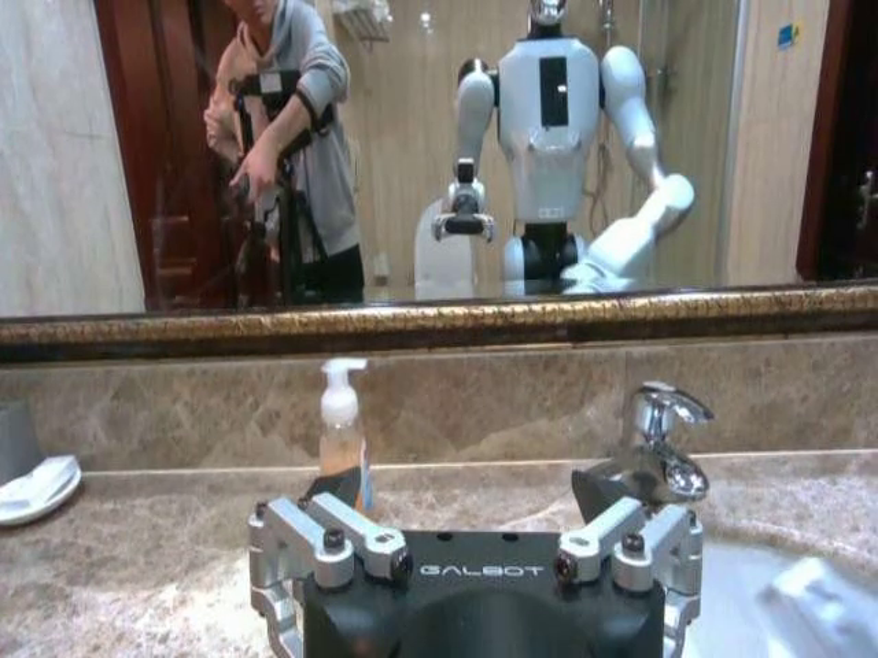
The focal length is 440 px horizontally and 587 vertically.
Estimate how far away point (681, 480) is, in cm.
41.1
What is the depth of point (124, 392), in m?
0.593
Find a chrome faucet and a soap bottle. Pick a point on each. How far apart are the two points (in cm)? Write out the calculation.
Chrome faucet: pixel (650, 472), depth ≈ 47.2 cm
Soap bottle: pixel (343, 442), depth ≈ 47.6 cm
Gap across the image ≈ 33.1 cm
Depth gap = 47.6 − 47.2 = 0.4 cm
Total distance = √(gap across the image² + depth gap²) = √(33.1² + 0.4²) = 33.1 cm
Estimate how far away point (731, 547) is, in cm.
47.1
